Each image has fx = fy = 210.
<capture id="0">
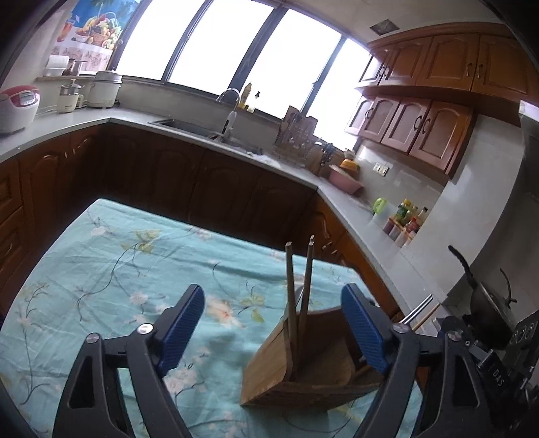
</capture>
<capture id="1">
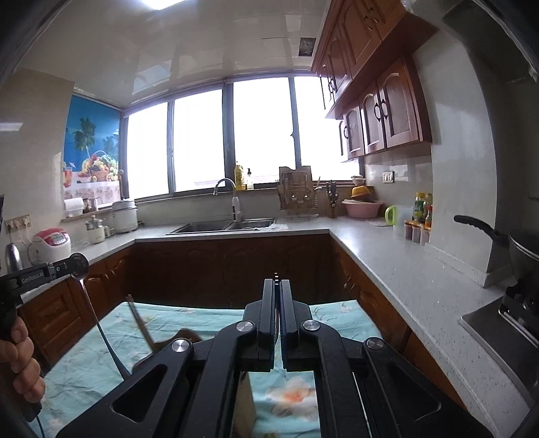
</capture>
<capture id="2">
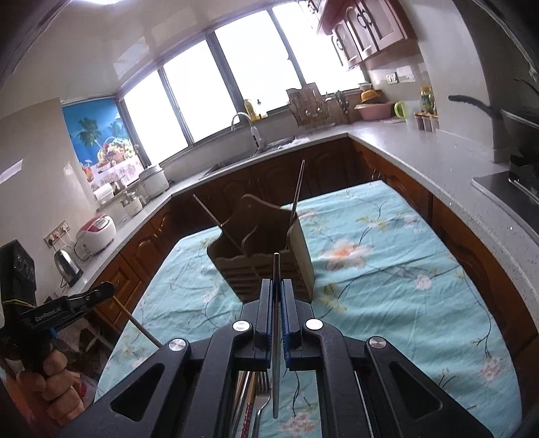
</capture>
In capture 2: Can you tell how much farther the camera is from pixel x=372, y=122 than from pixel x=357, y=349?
42.1 in behind.

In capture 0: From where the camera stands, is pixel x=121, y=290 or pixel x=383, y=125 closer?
It's pixel x=121, y=290.

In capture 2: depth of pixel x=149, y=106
Maybe 60.6 in.

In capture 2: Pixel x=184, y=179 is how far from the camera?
71.9 in or so.

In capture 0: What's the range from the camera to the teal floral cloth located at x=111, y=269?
10.0 in from the camera.

